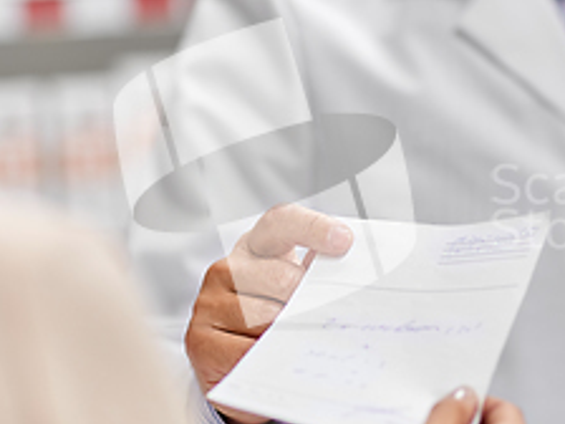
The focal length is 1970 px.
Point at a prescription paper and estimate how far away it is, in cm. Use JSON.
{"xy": [389, 329], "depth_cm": 106.2}
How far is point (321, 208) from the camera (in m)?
1.086
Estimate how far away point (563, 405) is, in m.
1.370
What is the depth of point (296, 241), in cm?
107.2
